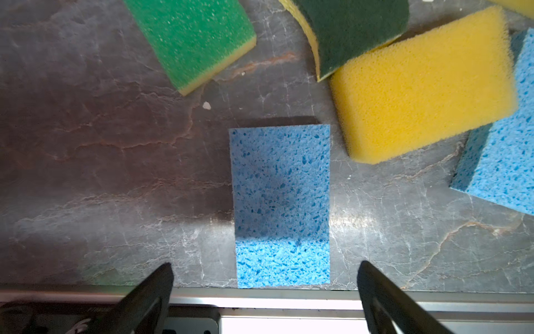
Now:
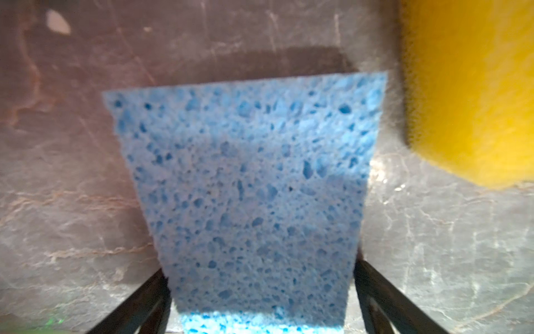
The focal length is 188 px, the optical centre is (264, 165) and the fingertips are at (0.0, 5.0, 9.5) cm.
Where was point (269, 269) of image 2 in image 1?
[287, 214]
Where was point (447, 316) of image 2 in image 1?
[398, 270]
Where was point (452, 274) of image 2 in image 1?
[391, 234]
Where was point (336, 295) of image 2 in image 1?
[322, 233]
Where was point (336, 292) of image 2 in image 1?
[322, 231]
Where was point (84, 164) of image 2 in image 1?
[198, 163]
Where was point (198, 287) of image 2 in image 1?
[250, 227]
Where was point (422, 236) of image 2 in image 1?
[367, 207]
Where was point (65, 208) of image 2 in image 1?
[179, 187]
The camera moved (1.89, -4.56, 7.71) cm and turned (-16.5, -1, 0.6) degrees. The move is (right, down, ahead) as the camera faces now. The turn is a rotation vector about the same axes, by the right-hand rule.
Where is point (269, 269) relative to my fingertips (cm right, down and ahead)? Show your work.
Match in image 1: (287, 214)
Lens distortion: small
With the camera's turn undone = (287, 214) rotated by (16.5, 1, -0.6) degrees = (290, 159)
Shift in y = 159 - 269 = -110 px
Pixels from centre = 159 - 165 = -6 px
Depth = (focal length * move down - pixels from centre * move ahead) / shift = (188 * (-4.56) - (-6) * 7.71) / (-110) = (-857.28 - (-46.26)) / (-110) = -811.02 / (-110) = 7.4 cm
Right of the camera ≈ 0.2 cm
Down from the camera ≈ 3.8 cm
From the fingertips = (right, down, depth) - fingertips = (0.2, 3.8, 7.4) - (0.0, 5.0, 9.5) = (0.2, -1.2, -2.1) cm
Between the fingers? no
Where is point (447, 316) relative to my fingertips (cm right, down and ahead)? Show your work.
Match in image 1: (398, 270)
Lens distortion: small
With the camera's turn undone = (398, 270) rotated by (16.5, 1, -0.6) degrees = (389, 207)
Shift in y = 207 - 316 = -109 px
Pixels from centre = 207 - 165 = 42 px
Depth = (focal length * move down - pixels from centre * move ahead) / shift = (188 * (-4.56) - 42 * 7.71) / (-109) = (-857.28 - 323.82) / (-109) = -1181.1 / (-109) = 10.8 cm
Right of the camera ≈ 10.5 cm
Down from the camera ≈ 8.1 cm
From the fingertips = (right, down, depth) - fingertips = (10.5, 8.1, 10.8) - (0.0, 5.0, 9.5) = (10.5, 3.1, 1.3) cm
Between the fingers? no
